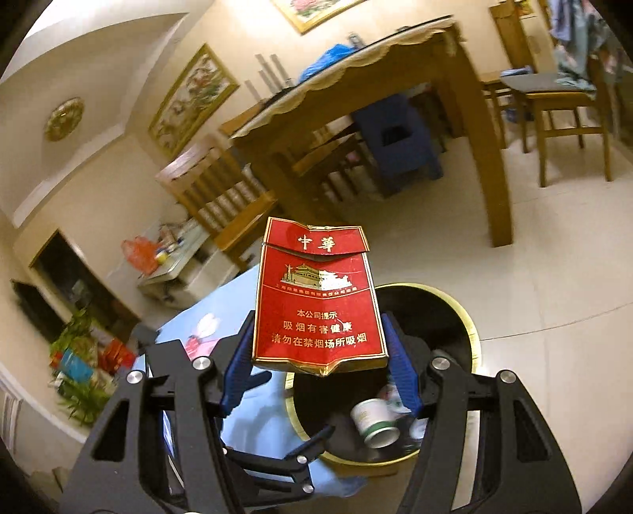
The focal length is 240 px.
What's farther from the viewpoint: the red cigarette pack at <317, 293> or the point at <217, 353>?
The red cigarette pack at <317, 293>.

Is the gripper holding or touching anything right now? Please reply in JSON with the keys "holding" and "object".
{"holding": true, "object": "red cigarette pack"}

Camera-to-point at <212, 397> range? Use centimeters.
6.2 cm.

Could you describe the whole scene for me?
In the foreground, a black gripper with blue pads grips a red and gold pack over a round dark bin that already has a few things in it, with a light blue cloth or covering beside it. Behind it are a wooden table with a cloth on top, several wooden chairs and a blue plastic seat on a pale tiled floor. Framed pictures hang on the cream walls, and there are green plants and an orange bag off to the left.

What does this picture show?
A black two-fingered gripper holds a red cigarette pack with Chinese writing above a dark, gold-rimmed bin in a room with a wooden table and chairs.

